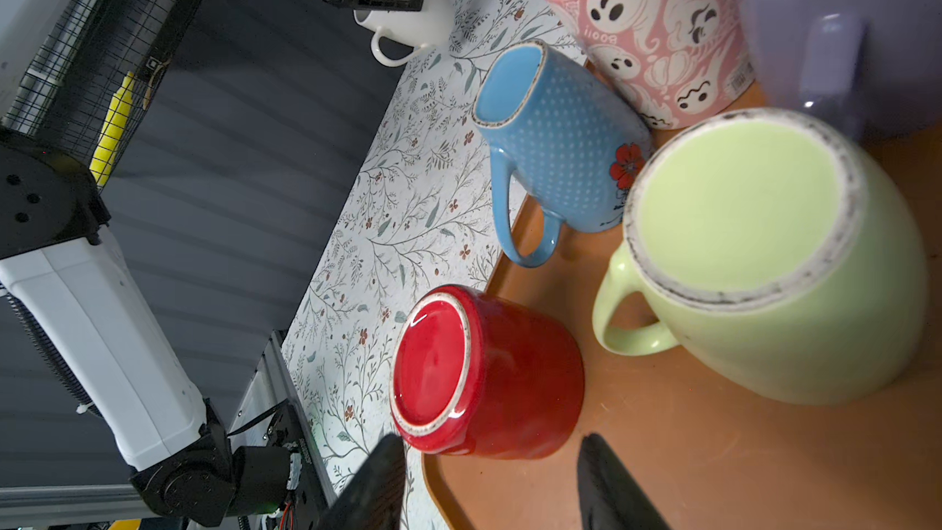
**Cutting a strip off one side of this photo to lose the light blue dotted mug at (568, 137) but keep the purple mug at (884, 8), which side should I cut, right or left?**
left

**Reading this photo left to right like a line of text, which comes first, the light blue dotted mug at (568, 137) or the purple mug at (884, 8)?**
the light blue dotted mug

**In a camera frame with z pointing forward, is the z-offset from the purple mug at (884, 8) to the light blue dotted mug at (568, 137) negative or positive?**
positive

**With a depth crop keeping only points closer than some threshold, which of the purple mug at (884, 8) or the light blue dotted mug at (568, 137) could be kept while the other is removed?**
the purple mug

